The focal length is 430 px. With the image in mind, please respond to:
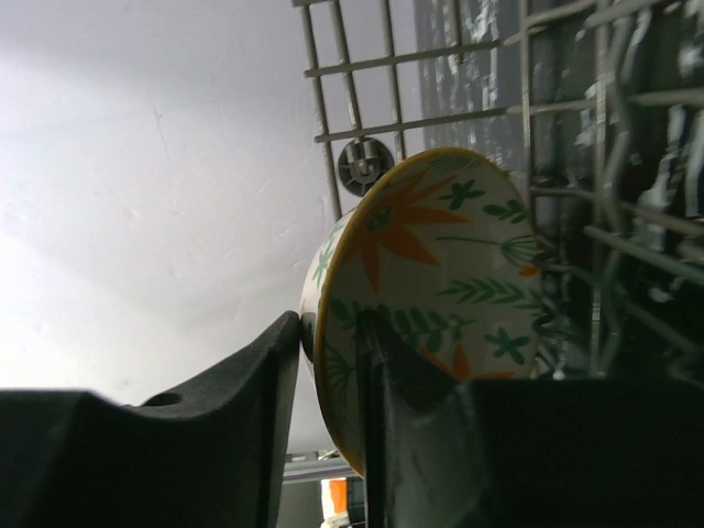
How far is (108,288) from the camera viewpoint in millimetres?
686

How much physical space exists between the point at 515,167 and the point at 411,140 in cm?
35.6

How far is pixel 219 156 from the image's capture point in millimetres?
567

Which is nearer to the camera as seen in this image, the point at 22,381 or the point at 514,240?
the point at 514,240

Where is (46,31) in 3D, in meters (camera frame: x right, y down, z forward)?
(-0.341, -0.264, 0.477)

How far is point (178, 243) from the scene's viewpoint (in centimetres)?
64.1

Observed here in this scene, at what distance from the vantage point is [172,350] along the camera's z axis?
2.517 ft

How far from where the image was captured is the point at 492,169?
16.0 centimetres

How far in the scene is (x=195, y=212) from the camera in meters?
0.613

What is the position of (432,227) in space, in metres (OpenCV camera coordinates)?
(0.033, -0.017, 0.177)

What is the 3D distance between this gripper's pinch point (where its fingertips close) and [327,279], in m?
0.026

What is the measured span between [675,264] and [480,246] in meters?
0.079

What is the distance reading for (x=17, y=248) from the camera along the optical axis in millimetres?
638

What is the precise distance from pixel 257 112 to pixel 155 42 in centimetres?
13.3

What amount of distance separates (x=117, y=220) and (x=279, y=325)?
591 millimetres

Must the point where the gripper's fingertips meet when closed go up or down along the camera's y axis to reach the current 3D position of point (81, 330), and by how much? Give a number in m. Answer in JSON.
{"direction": "down", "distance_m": 0.090}

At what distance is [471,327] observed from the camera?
0.624 feet

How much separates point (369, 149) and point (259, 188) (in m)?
0.417

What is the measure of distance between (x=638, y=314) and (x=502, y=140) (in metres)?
0.133

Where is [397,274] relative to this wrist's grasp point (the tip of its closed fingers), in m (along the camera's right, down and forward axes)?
(0.027, -0.014, 0.031)

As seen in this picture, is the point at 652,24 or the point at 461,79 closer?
the point at 652,24

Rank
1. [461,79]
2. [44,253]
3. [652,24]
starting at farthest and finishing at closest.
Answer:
[44,253]
[461,79]
[652,24]

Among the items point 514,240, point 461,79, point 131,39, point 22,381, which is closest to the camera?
point 514,240

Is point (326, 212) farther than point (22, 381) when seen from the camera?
No

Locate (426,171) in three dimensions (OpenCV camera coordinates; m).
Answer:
(0.026, -0.035, 0.155)

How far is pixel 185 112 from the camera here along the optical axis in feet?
1.748

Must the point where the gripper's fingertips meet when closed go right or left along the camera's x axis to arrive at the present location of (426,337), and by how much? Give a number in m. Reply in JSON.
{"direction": "right", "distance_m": 0.039}
